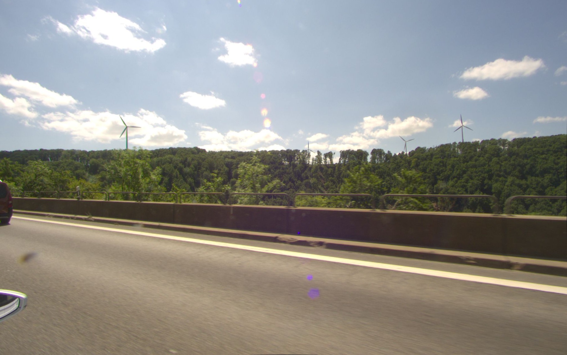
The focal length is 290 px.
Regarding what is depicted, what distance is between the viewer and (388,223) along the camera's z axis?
685cm

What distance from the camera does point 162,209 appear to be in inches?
443

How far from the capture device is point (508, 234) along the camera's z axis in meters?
5.66

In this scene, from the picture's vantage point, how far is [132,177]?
25.9m

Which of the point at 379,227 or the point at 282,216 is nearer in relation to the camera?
the point at 379,227

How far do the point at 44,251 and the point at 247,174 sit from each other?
954cm

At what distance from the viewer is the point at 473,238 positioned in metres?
5.95

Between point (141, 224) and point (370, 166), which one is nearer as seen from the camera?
point (141, 224)

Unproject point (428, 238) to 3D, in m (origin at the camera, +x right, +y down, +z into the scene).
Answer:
(3.19, 1.18, 6.38)

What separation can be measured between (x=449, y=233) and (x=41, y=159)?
208 feet

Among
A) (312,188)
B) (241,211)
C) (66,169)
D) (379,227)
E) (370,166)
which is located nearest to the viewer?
(379,227)

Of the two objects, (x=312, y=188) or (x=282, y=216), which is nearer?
(x=282, y=216)

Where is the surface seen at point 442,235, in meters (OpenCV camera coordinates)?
(3.42, 1.09, 6.25)

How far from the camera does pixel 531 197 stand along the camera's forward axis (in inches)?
223

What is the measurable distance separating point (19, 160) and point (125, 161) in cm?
2926

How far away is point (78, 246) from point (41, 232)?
3.34 metres

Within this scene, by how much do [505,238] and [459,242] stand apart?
2.60ft

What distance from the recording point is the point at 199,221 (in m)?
10.2

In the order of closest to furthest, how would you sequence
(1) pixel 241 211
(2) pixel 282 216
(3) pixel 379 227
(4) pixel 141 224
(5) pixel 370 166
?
(3) pixel 379 227
(2) pixel 282 216
(1) pixel 241 211
(4) pixel 141 224
(5) pixel 370 166

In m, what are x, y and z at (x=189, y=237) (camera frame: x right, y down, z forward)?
(-2.75, 1.54, 8.47)

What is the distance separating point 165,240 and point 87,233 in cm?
325

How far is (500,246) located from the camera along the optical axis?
18.8ft

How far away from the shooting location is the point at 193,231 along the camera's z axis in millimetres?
9386
